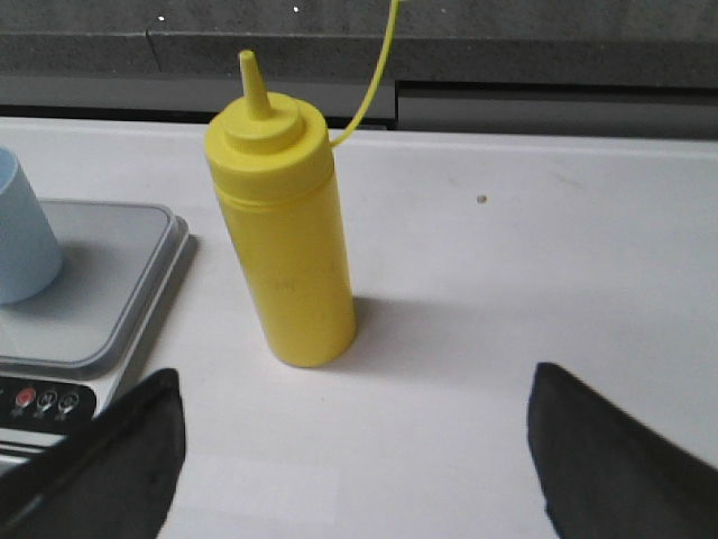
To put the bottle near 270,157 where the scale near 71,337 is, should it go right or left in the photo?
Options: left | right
left
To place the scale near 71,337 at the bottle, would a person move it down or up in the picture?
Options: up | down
up
